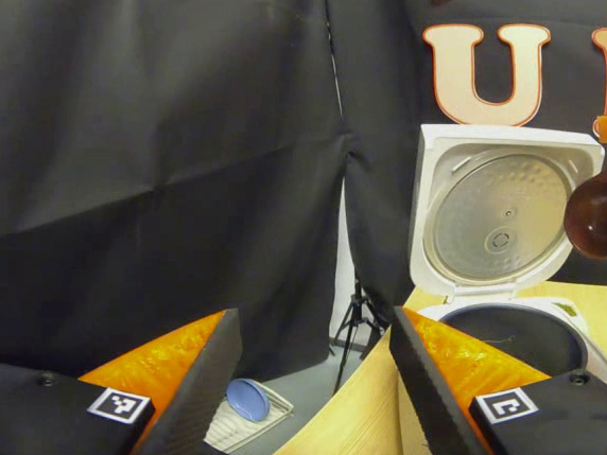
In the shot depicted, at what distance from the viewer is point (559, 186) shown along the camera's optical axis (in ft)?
1.09

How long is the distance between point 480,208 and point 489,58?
24.35 inches

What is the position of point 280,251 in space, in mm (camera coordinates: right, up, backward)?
(-60, -75, -899)

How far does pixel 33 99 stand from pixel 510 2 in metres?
1.05

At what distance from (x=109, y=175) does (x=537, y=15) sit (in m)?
1.02

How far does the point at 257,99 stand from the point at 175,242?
39.5cm

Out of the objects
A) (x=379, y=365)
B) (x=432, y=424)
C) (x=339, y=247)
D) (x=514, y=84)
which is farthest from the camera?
(x=339, y=247)

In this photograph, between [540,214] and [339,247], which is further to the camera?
[339,247]

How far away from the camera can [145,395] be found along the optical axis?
0.273 feet

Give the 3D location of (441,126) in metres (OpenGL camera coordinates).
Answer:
(0.155, 0.123, -0.340)

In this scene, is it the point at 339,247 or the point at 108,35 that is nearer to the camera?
the point at 108,35

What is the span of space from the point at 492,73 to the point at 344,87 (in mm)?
471

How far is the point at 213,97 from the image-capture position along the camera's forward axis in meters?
0.59

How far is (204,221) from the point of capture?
0.65 meters

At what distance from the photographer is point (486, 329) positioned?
1.392 ft

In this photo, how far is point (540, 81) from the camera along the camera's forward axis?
0.61m

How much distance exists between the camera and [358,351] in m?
1.57

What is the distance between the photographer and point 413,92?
0.91 m

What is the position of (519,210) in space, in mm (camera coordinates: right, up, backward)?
(272, 14, -367)

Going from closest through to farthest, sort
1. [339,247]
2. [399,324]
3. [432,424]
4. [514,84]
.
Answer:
[432,424], [399,324], [514,84], [339,247]

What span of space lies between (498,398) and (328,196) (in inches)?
39.14

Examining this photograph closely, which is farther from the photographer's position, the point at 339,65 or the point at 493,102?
the point at 339,65

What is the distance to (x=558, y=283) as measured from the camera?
0.68m
